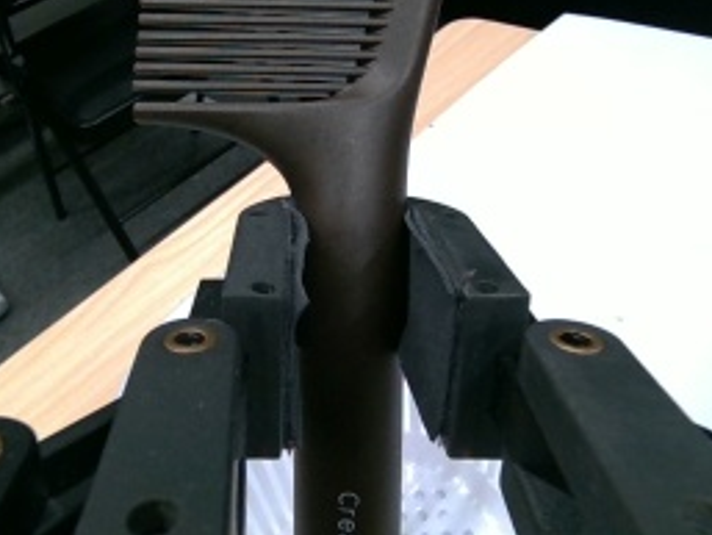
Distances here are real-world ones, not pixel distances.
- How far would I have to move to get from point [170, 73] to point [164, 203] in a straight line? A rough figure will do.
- about 55 inches
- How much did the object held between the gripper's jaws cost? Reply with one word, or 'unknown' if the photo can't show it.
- unknown
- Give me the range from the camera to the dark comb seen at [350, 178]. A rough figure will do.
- about 4 inches
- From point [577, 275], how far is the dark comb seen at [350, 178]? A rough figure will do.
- about 10 inches
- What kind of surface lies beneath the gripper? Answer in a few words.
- a light wood-look tabletop, partly covered in white
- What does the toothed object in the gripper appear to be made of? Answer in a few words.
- dark plastic
